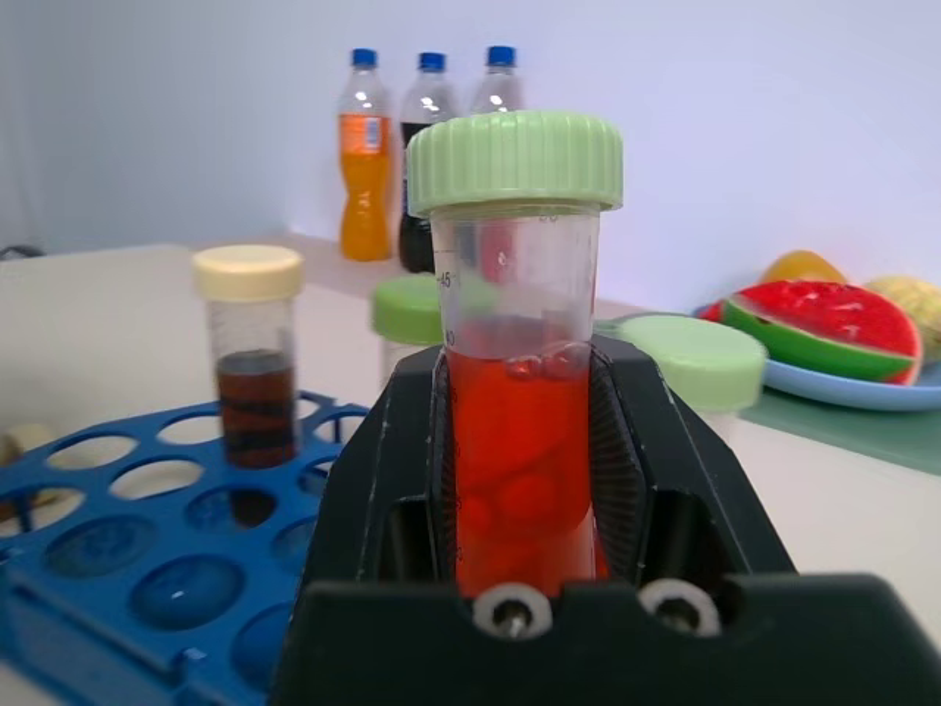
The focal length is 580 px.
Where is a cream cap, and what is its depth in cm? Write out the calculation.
Pixel: (233, 272)
Edge pixels: (196, 273), (302, 273)
Apparent size = 302 - 196 = 106 px
Real size ≈ 3.3 cm
Distance = focal length × real size / apparent size = 580 × 3.3 / 106 = 18.1 cm
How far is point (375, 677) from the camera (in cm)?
5.1
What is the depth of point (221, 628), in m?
0.137
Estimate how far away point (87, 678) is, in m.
0.148
